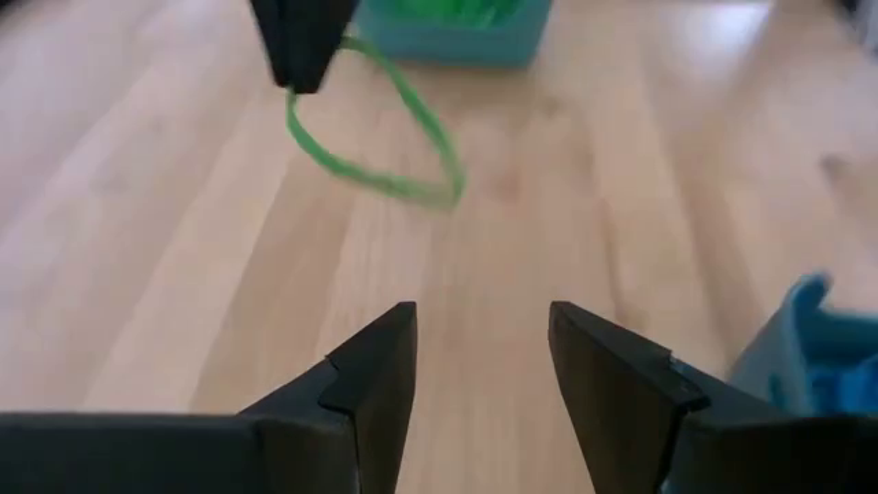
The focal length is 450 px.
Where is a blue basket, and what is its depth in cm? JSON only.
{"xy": [501, 45], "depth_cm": 30.8}
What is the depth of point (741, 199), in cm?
25.6
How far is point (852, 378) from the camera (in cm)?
16.4
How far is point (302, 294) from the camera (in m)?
0.22
